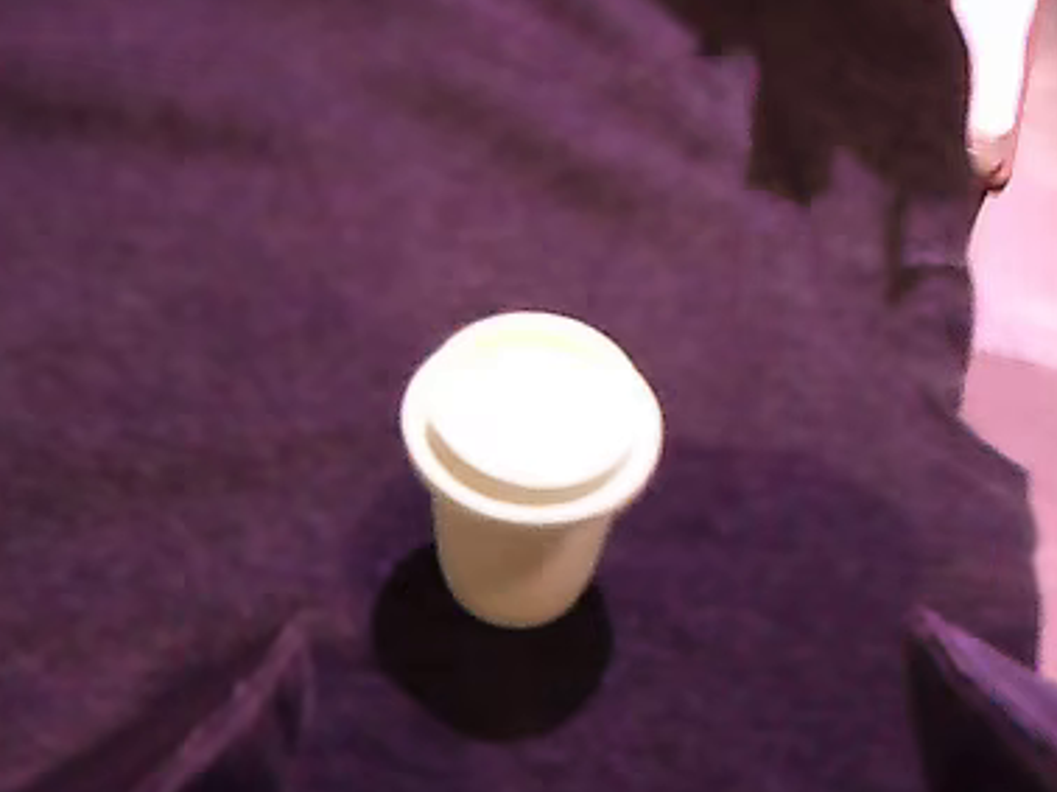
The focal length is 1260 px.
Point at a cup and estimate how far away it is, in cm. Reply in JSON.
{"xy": [527, 412], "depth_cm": 17.5}
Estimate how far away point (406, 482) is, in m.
0.215
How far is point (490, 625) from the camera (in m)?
0.198
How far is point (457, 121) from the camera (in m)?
0.277
